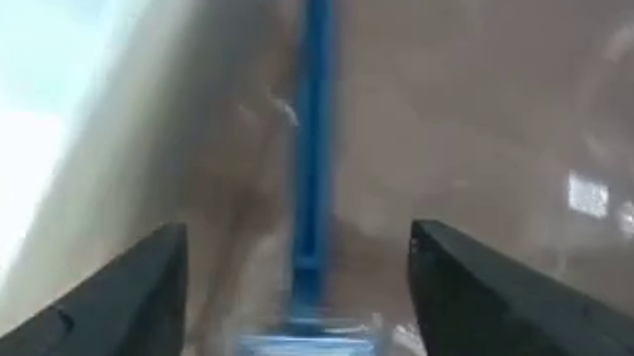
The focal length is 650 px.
After going 0.1 m forward, am I still short of the blue razor located at (x=312, y=172)? Answer: no
